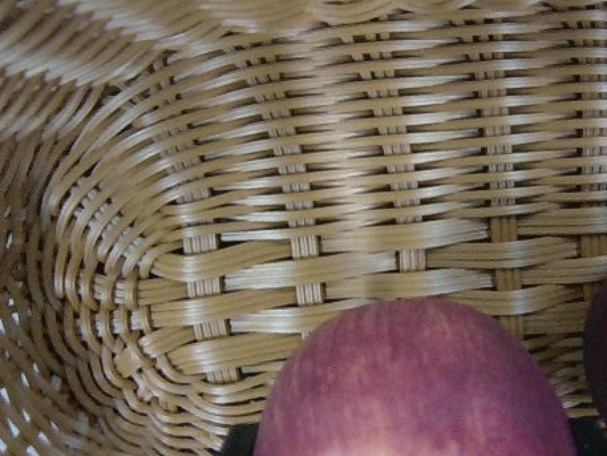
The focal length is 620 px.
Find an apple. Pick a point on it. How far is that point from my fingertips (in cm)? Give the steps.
Where the fingertips would meet: pixel (409, 444), depth ~ 16.0 cm
Apple: pixel (416, 424), depth ~ 12.4 cm
Ahead = object depth - fingertip depth = 12.4 - 16.0 = -3.6 cm
Right of the fingertips ~ -0.1 cm
Down from the fingertips ~ -1.7 cm
Total distance = sqrt(ahead**2 + right**2 + down**2) = sqrt((-3.6)**2 + (-0.1)**2 + (-1.7)**2) = 4.0 cm
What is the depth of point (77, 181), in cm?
19.2
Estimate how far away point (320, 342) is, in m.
0.153
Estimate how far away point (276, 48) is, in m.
0.185
